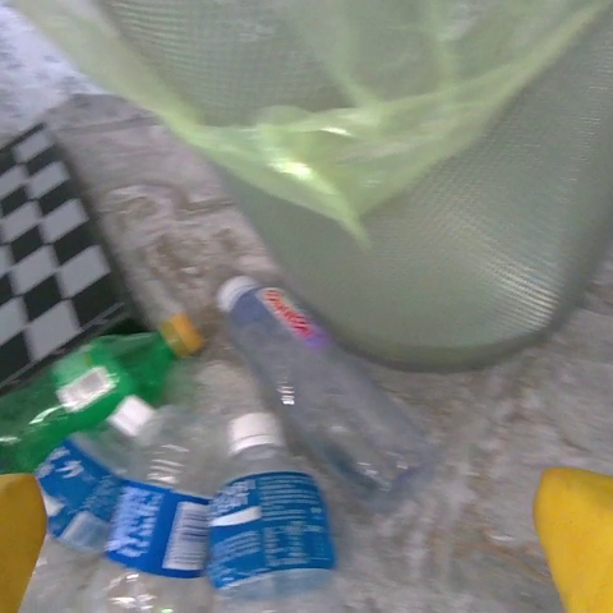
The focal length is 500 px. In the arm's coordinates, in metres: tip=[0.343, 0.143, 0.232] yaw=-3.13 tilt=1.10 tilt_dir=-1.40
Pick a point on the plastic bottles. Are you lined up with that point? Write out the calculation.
Plastic bottles: at (321, 395)
Where the gripper would land if lowered vertically: (420, 604)
Offset right in the image ≈ -0.033 m
Offset up in the image ≈ 0.100 m
Image right, in the arm's axes = (cos(yaw), sin(yaw)) = (cos(-3.13), sin(-3.13)) = (-1.000, -0.012)
Image up, in the arm's axes = (-sin(yaw), cos(yaw)) = (0.012, -1.000)
Move = offset right × image right + offset up × image up = -0.033 × (-1.000, -0.012) + 0.100 × (0.012, -1.000) = (0.034, -0.100) m
New position = tip + move = (0.343, 0.143) + (0.034, -0.100) = (0.377, 0.043) m
Distance to move = √(0.034² + (-0.100)²) = 0.106 m
Lined up (within 0.02 m)? 0.106 ≥ 0.02, so no
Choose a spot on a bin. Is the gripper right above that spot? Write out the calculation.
Bin: at (512, 230)
Where the gripper would land if lowered vertically: (420, 604)
Offset right in the image ≈ 0.067 m
Offset up in the image ≈ 0.101 m
Image right, in the arm's axes = (cos(yaw), sin(yaw)) = (cos(-3.13), sin(-3.13)) = (-1.000, -0.012)
Image up, in the arm's axes = (-sin(yaw), cos(yaw)) = (0.012, -1.000)
Move = offset right × image right + offset up × image up = 0.067 × (-1.000, -0.012) + 0.101 × (0.012, -1.000) = (-0.066, -0.102) m
New position = tip + move = (0.343, 0.143) + (-0.066, -0.102) = (0.277, 0.041) m
Distance to move = √((-0.066)² + (-0.102)²) = 0.121 m
Lined up (within 0.02 m)? 0.121 ≥ 0.02, so no
